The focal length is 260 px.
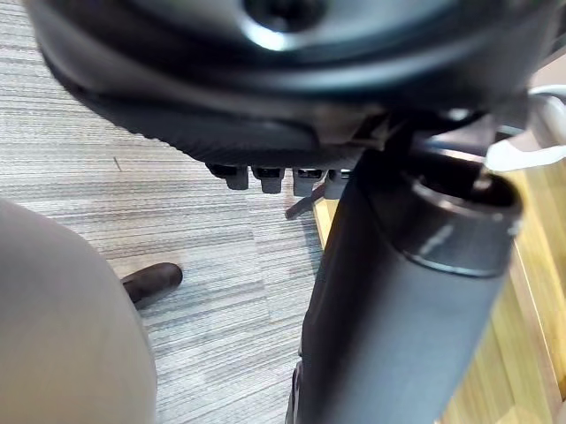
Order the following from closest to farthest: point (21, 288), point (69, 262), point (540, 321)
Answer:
point (21, 288), point (69, 262), point (540, 321)

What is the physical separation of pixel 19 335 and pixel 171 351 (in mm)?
457

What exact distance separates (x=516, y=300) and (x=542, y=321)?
29 millimetres

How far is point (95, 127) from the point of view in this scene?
20.35 inches

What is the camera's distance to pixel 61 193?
18.63 inches

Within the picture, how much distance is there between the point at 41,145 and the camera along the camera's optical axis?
470 mm

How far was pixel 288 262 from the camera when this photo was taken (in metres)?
0.66

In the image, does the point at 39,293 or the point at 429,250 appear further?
the point at 39,293

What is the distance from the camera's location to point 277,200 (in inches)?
26.55

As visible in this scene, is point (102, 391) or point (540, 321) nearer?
point (102, 391)

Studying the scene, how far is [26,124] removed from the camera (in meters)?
0.47

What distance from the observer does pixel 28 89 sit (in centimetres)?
47.6

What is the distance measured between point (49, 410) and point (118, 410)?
39 mm

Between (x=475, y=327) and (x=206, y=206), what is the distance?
1.955 ft

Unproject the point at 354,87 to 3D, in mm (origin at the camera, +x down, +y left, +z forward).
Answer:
(-21, -9, 41)

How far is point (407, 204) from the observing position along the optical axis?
38 mm

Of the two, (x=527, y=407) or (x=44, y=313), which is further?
(x=527, y=407)

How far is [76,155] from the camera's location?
0.49 metres

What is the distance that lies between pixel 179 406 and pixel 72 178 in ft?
1.53

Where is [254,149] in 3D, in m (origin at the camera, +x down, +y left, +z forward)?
(-0.016, 0.008, 0.055)

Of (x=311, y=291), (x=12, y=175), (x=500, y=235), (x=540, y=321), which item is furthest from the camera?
(x=311, y=291)

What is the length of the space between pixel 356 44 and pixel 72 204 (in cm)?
60.3

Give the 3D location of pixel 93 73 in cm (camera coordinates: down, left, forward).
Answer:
(-2.5, 3.2, 4.2)
